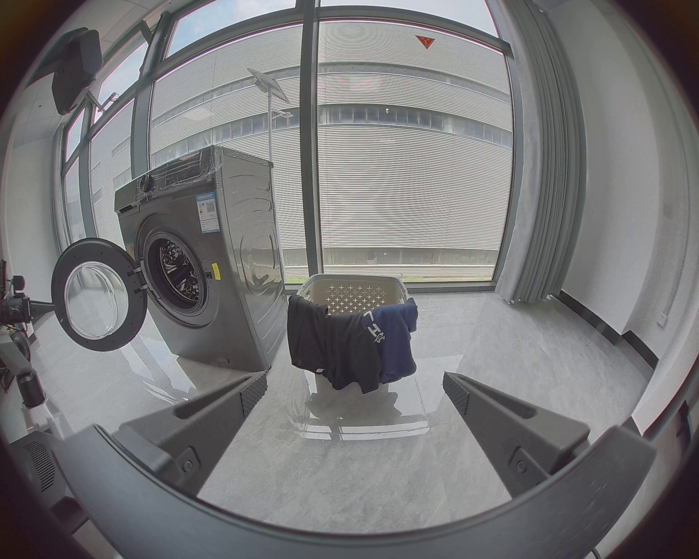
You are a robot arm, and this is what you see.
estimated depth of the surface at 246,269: 23 inches.
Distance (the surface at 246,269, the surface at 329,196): 31 inches.
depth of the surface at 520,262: 40 inches.
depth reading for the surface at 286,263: 52 inches.
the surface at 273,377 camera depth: 28 inches.
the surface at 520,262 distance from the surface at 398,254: 34 inches.
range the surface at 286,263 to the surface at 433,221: 42 inches.
